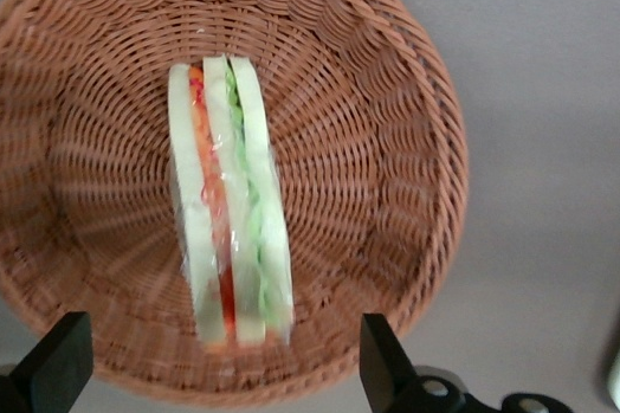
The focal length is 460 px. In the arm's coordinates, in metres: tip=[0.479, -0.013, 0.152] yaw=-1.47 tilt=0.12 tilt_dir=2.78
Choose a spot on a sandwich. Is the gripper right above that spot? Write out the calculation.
Sandwich: at (227, 195)
Going straight down, the gripper lands at: (242, 257)
Gap right in the picture ≈ -0.008 m
Gap up in the picture ≈ 0.025 m
Picture right, in the arm's axes = (cos(yaw), sin(yaw)) = (cos(-1.47), sin(-1.47)) = (0.101, -0.995)
Picture up, in the arm's axes = (-sin(yaw), cos(yaw)) = (0.995, 0.101)
Move = gap right · picture right + gap up · picture up = -0.008 · (0.101, -0.995) + 0.025 · (0.995, 0.101) = (0.024, 0.010) m
Target = tip + move = (0.479, -0.013) + (0.024, 0.010) = (0.503, -0.003) m
Distance to move = √(0.024² + 0.010²) = 0.026 m
Lined up (within 0.02 m)? 0.026 ≥ 0.02, so no
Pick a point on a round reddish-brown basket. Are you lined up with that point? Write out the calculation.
Round reddish-brown basket: at (59, 131)
Going straight down, the gripper lands at: (242, 257)
Gap right in the picture ≈ -0.124 m
Gap up in the picture ≈ 0.042 m
Picture right, in the arm's axes = (cos(yaw), sin(yaw)) = (cos(-1.47), sin(-1.47)) = (0.101, -0.995)
Picture up, in the arm's axes = (-sin(yaw), cos(yaw)) = (0.995, 0.101)
Move = gap right · picture right + gap up · picture up = -0.124 · (0.101, -0.995) + 0.042 · (0.995, 0.101) = (0.029, 0.128) m
Target = tip + move = (0.479, -0.013) + (0.029, 0.128) = (0.508, 0.115) m
Distance to move = √(0.029² + 0.128²) = 0.131 m
Lined up (within 0.02 m)? 0.131 ≥ 0.02, so no
